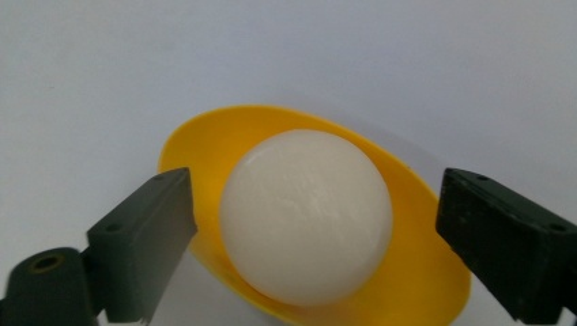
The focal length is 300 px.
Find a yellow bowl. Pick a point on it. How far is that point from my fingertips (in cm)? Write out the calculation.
Where the fingertips would meet: at (311, 180), depth ≈ 11.2 cm
Yellow bowl: at (400, 270), depth ≈ 11.9 cm
Ahead = object depth - fingertip depth = 11.9 - 11.2 = 0.7 cm
Right of the fingertips ≈ 3.7 cm
Down from the fingertips ≈ 3.7 cm
Total distance = √(ahead² + right² + down²) = √(0.7² + 3.7² + 3.7²) = 5.3 cm
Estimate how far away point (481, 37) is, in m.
0.194
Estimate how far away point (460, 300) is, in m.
0.085
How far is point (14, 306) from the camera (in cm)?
4.9
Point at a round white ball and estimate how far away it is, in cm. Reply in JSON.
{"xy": [306, 216], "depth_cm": 10.1}
